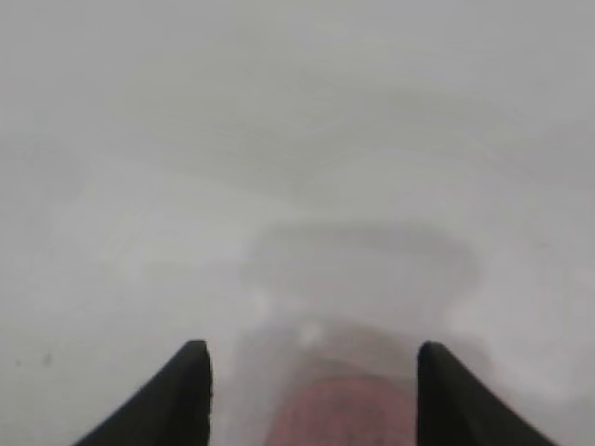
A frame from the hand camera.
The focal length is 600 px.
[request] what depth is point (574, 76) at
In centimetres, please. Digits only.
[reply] 24
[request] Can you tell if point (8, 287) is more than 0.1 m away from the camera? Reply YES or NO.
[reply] YES.
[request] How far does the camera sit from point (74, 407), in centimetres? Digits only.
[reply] 24
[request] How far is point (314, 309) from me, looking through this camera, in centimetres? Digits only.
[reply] 24
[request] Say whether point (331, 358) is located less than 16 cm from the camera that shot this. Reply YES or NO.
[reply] NO.
